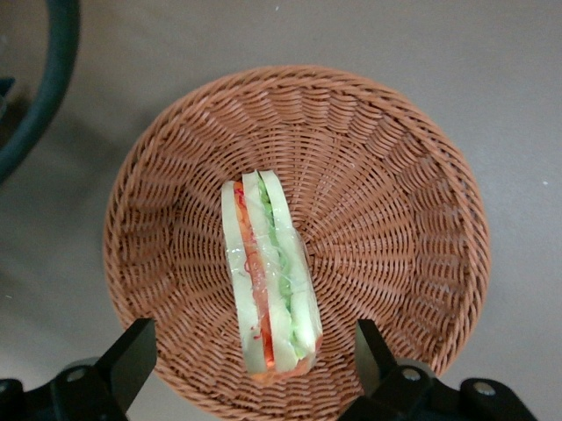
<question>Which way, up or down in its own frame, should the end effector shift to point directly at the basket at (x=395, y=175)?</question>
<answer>up</answer>
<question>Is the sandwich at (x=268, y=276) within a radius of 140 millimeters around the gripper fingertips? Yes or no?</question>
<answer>yes</answer>
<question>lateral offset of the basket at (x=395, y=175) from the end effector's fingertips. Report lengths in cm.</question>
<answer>right by 10.6 centimeters</answer>
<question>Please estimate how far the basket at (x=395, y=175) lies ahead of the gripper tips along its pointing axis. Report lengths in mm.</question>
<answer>130 millimeters</answer>
